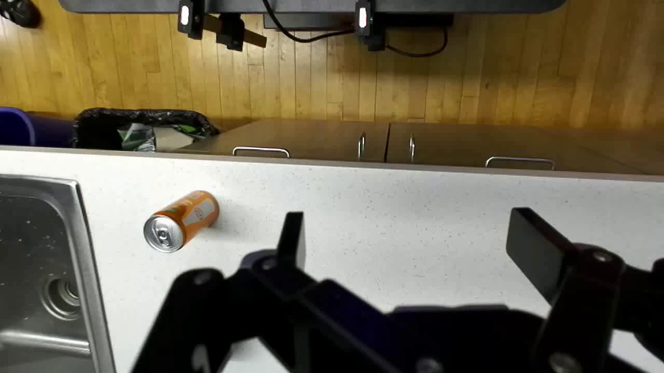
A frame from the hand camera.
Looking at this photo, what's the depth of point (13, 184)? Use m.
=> around 0.61 meters
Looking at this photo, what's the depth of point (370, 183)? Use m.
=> around 0.53 meters
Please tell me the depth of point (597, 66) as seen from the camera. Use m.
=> around 1.18 meters
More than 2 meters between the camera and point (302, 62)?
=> nope
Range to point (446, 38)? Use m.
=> around 1.23 meters
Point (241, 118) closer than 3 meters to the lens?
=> yep
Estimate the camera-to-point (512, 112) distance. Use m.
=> around 1.25 meters
